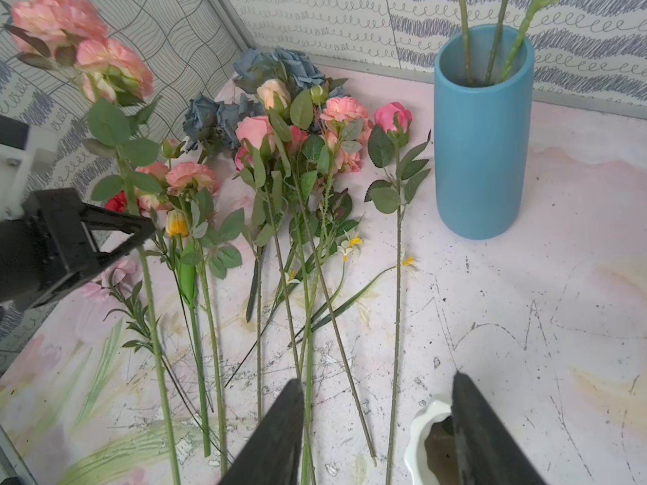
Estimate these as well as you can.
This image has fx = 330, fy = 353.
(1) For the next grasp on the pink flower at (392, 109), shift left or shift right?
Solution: That's right.
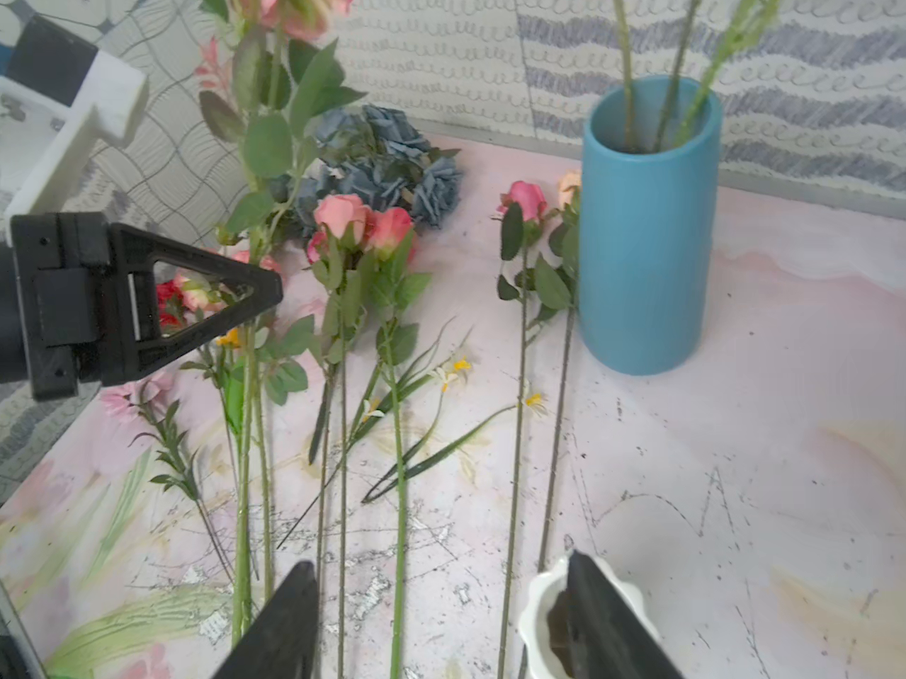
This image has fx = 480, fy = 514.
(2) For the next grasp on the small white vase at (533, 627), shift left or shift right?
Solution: That's right.
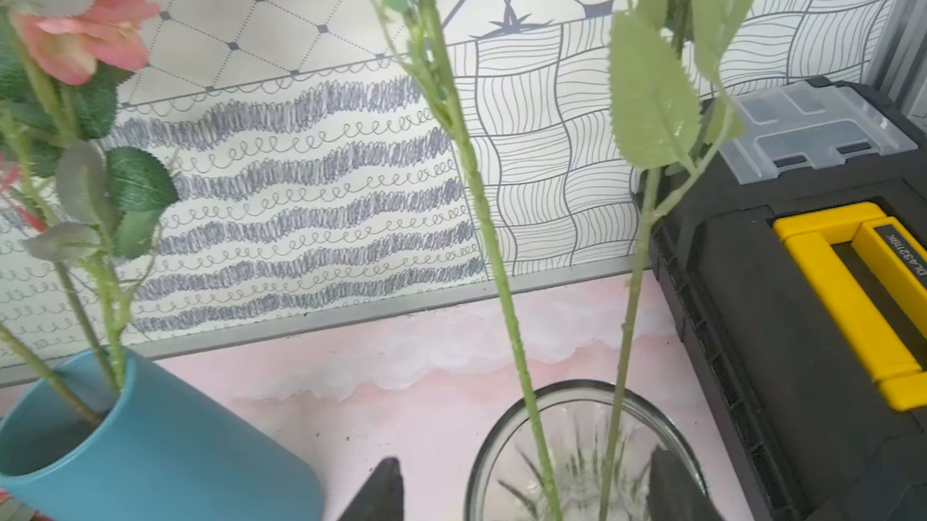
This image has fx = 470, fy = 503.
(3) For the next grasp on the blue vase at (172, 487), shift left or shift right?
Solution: That's left.
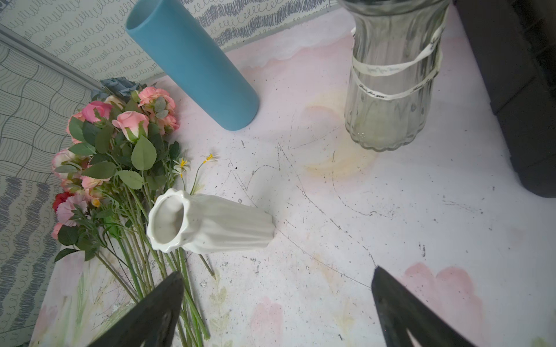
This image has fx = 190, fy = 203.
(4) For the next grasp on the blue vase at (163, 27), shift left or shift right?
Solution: That's left.
